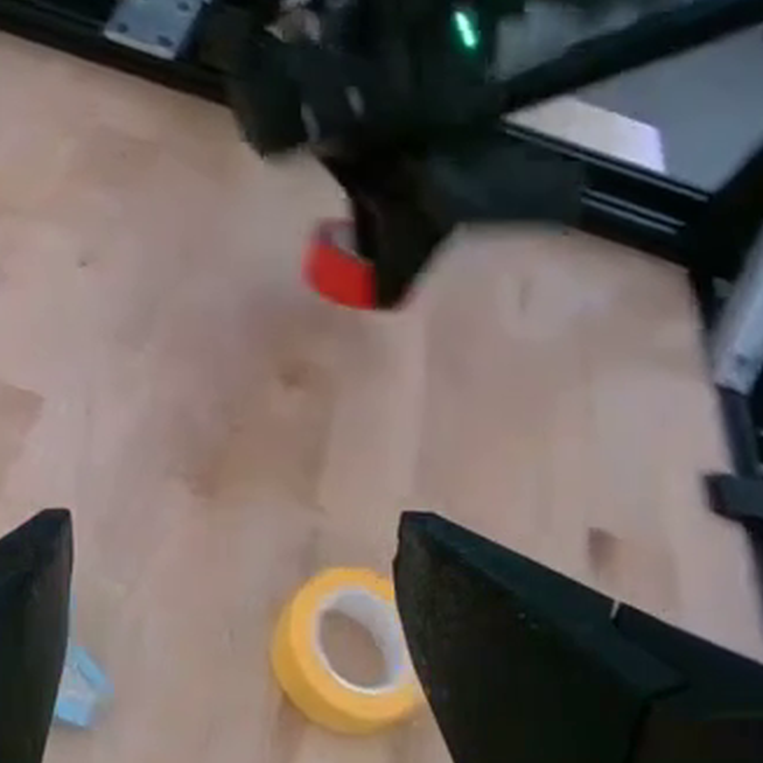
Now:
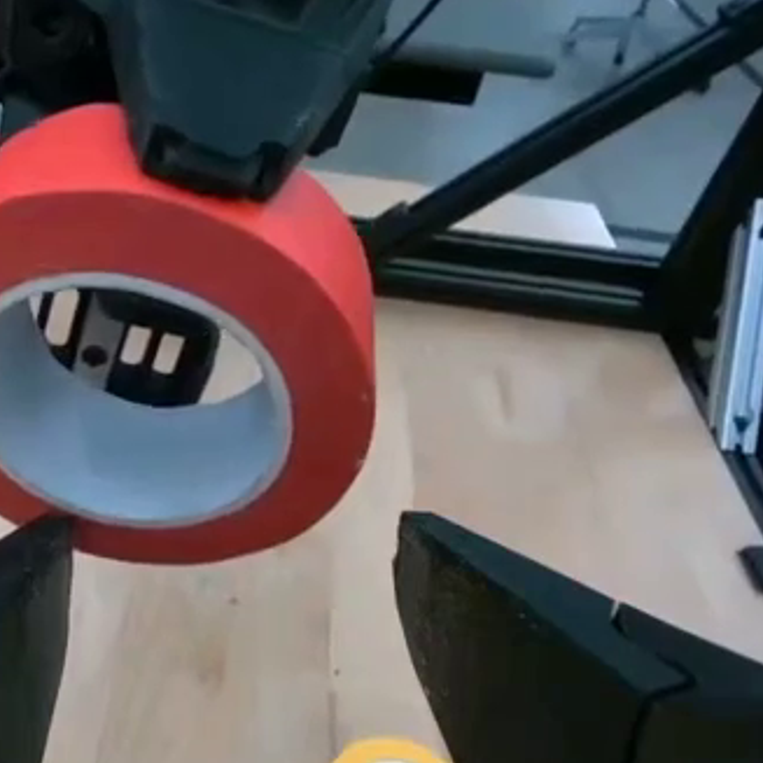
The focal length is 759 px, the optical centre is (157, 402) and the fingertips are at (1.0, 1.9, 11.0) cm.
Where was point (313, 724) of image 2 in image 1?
[293, 546]
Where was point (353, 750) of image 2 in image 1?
[325, 575]
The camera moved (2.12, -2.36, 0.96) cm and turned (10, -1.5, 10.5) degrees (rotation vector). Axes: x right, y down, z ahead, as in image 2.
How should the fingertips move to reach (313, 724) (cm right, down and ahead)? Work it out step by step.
Match in image 1: (293, 546)
Lens distortion: small
Without the rotation = (293, 546) rotated by (-10, 1.5, -10.5) degrees = (358, 659)
Parallax in y = 659 - 724 = -65 px
Pixels from centre = 659 - 402 = 257 px
Depth = (focal length · move down - pixels from centre · move ahead) / parallax = (759 · (-2.36) - 257 · 0.96) / (-65) = (-1791.24 - 246.72) / (-65) = -2037.96 / (-65) = 31.4 cm
Right of the camera = (x - centre x) · depth / focal length = (313 - 157) · 31.4 / 759 = 6.5 cm
Down from the camera = (y - centre y) · depth / focal length = (724 - 402) · 31.4 / 759 = 13.3 cm
From the fingertips = (right, down, depth) - fingertips = (6.5, 13.3, 31.4) - (1.0, 1.9, 11.0) = (5.5, 11.4, 20.4) cm
If I closed now, would that point be between the fingertips? no
